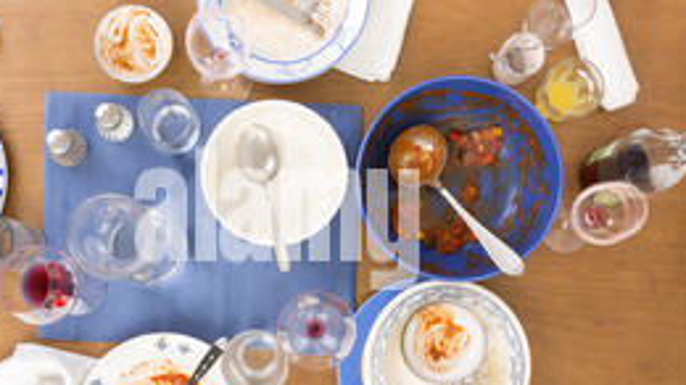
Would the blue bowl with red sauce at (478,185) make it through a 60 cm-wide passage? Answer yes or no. yes
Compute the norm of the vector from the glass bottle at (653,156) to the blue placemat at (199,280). Approximately 63.1 cm.
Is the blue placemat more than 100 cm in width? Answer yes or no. no
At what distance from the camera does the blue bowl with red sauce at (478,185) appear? About 119.9 cm from the camera.
